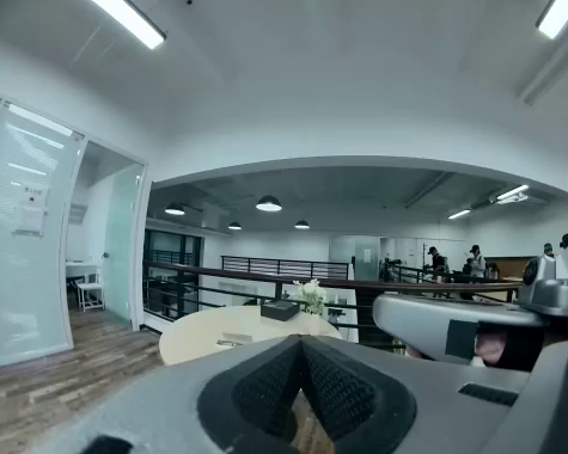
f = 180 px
### Need the farther of point 232,200 and the table seen at 214,330 from the camera.
[a] the table seen at 214,330
[b] point 232,200
b

### Is point 371,275 more remote from the camera than point 170,157?
[a] No
[b] Yes
b

### Give me the depth of point 325,99.
[a] 0.77 m
[b] 1.69 m
b

### Depth reading at point 368,132?
[a] 2.48 m
[b] 0.92 m
[c] 1.51 m
c

